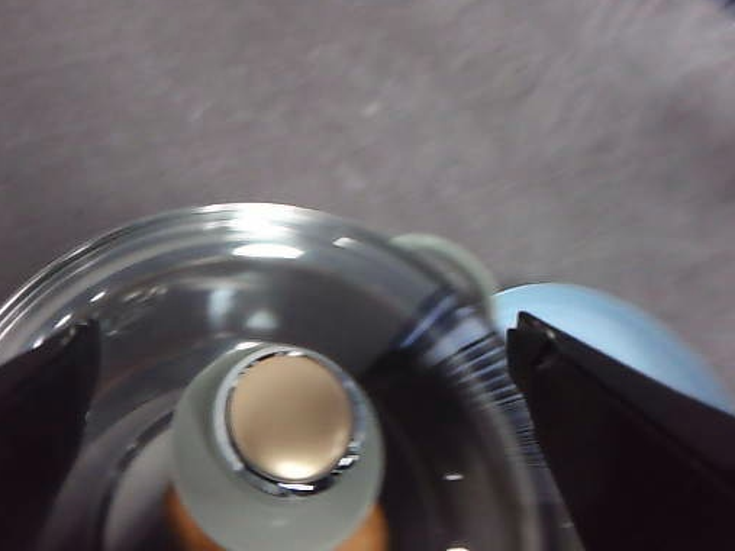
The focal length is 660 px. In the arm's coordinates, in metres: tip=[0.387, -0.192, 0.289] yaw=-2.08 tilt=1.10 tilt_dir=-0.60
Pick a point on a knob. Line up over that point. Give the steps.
Knob: at (279, 437)
Going straight down, the gripper lands at: (257, 484)
Error right in the picture ≈ 0.006 m
Error up in the picture ≈ 0.012 m
Picture right, in the arm's axes = (cos(yaw), sin(yaw)) = (cos(-2.08), sin(-2.08)) = (-0.487, -0.873)
Picture up, in the arm's axes = (-sin(yaw), cos(yaw)) = (0.873, -0.487)
Move = error right × picture right + error up × picture up = 0.006 × (-0.487, -0.873) + 0.012 × (0.873, -0.487) = (0.008, -0.011) m
Target = tip + move = (0.387, -0.192) + (0.008, -0.011) = (0.395, -0.203) m
Length of the move = √(0.008² + (-0.011)²) = 0.014 m
Lined up already (within 0.02 m)? 0.014 < 0.02, so yes
